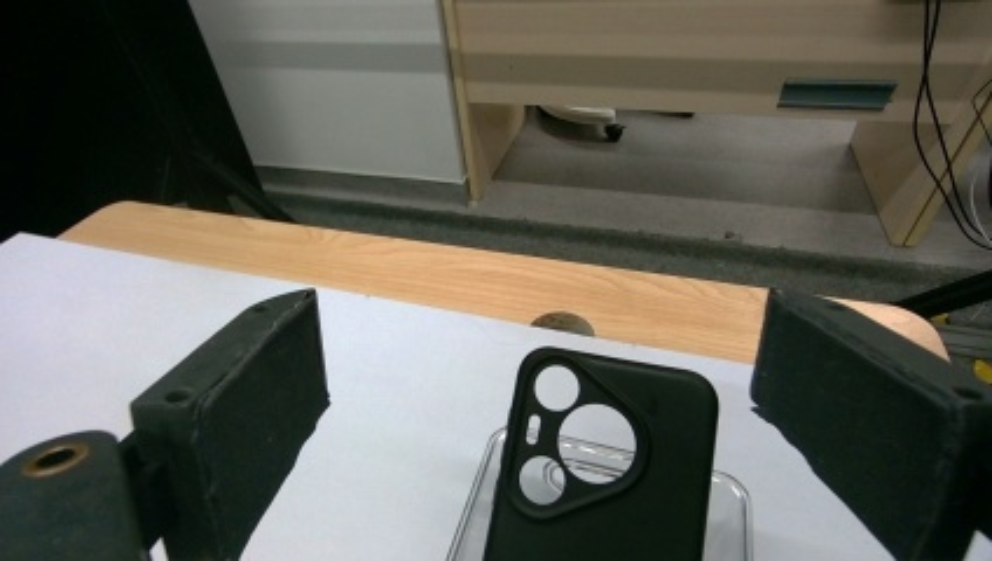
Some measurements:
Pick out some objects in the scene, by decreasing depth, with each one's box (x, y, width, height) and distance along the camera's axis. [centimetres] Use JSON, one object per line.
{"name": "black cable", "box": [912, 0, 80, 250], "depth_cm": 124.7}
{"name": "wooden desk", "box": [442, 0, 550, 245], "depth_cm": 113.7}
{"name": "wooden desk", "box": [61, 203, 884, 159], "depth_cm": 38.6}
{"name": "white paper sheet", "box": [0, 236, 887, 325], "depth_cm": 32.0}
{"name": "clear plastic stand", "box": [447, 430, 306, 131], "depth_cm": 18.1}
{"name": "black phone case", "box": [484, 348, 234, 213], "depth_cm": 18.0}

